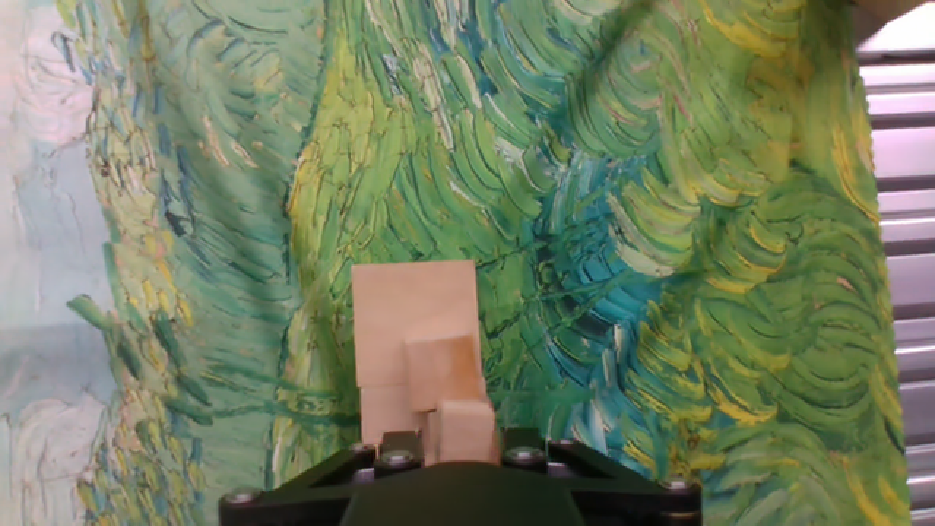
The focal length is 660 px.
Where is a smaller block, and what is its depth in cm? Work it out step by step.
Pixel: (443, 364)
Edge pixels: (408, 377), (479, 369)
Span in the image = sqrt((479 - 408)^2 + (377 - 369)^2) = 71 px
Actual span: about 3.2 cm
Depth = focal length * actual span / span in the image = 660 * 3.2 / 71 = 29.7 cm
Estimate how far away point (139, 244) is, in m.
0.362
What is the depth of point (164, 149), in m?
0.366
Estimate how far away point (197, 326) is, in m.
0.363
